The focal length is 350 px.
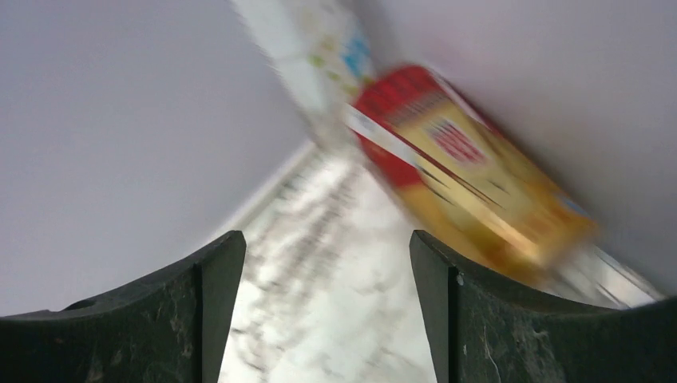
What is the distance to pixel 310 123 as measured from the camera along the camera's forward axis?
0.246 meters

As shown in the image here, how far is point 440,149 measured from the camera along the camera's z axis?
179 millimetres

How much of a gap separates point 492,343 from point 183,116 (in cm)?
23.5

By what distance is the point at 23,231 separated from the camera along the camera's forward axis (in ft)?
0.748

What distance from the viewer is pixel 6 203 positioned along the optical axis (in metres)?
0.211

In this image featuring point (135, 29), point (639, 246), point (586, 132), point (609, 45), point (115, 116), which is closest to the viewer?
point (609, 45)

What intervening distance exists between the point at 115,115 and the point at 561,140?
9.80 inches

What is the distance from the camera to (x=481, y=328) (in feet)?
0.250

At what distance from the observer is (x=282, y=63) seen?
19.8 cm

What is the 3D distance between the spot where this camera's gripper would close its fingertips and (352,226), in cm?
11.1

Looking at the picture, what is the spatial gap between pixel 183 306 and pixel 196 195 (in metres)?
0.215

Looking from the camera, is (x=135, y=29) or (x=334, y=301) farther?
(x=334, y=301)

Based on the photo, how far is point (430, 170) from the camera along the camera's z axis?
0.179 metres

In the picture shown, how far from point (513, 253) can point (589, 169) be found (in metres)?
0.052

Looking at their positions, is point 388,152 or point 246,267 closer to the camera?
point 388,152

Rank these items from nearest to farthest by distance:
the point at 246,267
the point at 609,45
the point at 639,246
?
the point at 609,45, the point at 639,246, the point at 246,267

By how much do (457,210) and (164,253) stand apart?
259mm

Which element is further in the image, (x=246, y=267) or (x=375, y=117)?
(x=246, y=267)

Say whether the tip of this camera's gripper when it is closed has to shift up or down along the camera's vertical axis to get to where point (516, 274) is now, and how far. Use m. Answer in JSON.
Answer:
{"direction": "down", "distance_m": 0.019}

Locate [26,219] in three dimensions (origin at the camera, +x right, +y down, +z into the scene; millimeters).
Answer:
(-206, 17, 224)

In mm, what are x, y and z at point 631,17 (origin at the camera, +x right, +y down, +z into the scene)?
(85, -52, 101)

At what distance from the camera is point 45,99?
0.188 m

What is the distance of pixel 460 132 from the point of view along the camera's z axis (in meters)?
0.179

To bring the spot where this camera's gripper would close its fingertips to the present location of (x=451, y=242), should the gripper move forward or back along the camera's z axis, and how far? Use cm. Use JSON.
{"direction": "forward", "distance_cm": 3.2}

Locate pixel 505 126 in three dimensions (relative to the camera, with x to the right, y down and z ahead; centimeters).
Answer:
(8.7, -3.6, 18.2)

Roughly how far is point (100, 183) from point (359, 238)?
0.602 ft

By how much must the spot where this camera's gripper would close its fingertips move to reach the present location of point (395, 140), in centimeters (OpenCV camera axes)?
(3.7, -4.8, 4.3)
